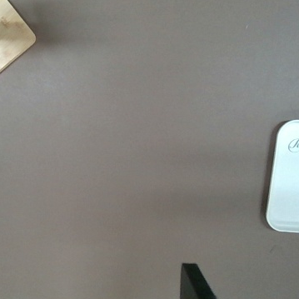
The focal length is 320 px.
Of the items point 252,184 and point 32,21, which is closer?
point 32,21

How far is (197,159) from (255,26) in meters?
0.267

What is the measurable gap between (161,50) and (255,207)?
35.8cm

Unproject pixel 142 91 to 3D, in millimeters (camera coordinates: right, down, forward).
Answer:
(-16, -111, 625)

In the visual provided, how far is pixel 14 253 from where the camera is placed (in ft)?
2.078

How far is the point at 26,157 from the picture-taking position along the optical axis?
0.615 metres

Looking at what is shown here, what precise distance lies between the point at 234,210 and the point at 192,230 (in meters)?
0.091

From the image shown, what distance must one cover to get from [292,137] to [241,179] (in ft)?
0.407

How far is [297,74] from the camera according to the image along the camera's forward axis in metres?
0.650

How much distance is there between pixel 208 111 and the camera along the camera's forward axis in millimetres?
641

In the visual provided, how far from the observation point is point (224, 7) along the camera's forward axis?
62.3 centimetres

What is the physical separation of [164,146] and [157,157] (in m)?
0.026

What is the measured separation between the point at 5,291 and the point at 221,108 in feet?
1.906

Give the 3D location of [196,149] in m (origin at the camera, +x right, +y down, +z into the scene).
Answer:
(0.089, 0.000, 0.647)

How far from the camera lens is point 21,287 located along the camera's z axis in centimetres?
64.3

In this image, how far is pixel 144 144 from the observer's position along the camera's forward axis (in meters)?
0.636

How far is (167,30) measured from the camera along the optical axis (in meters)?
0.617

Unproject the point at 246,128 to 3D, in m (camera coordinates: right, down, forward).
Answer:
(0.185, -0.040, 0.652)

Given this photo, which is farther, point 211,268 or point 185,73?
point 211,268

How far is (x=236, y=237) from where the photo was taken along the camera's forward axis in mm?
674
